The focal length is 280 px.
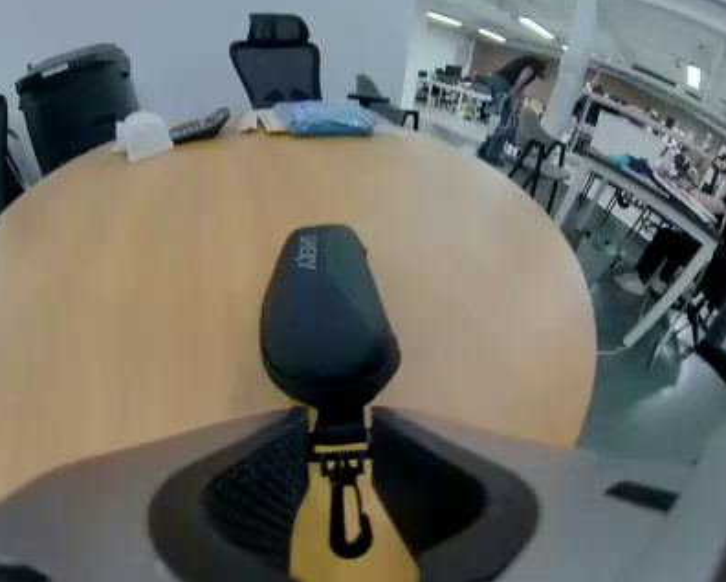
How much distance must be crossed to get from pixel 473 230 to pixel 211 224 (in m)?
0.31

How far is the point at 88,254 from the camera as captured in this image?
0.705 ft

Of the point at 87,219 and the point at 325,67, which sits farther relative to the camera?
the point at 325,67

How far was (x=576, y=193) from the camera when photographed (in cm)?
115.6

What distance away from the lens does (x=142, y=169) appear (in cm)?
36.2

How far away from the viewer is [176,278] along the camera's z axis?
21.4 cm

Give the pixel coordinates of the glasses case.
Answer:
(327, 318)

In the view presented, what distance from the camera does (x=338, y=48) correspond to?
1.78 meters

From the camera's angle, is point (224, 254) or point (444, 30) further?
point (444, 30)

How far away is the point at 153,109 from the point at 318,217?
1.99m

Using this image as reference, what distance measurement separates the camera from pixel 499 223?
0.35m

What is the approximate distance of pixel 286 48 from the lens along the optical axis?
108.8 cm

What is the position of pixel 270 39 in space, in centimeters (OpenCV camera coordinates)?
(-43.9, -123.8, 101.3)

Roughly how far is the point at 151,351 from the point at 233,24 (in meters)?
2.23

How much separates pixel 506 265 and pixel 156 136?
61.8 cm

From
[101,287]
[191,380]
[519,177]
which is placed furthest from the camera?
[519,177]

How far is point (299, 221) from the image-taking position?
0.29m

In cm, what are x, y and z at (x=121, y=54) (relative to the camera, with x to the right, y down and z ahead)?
(-115.7, -114.3, 78.0)
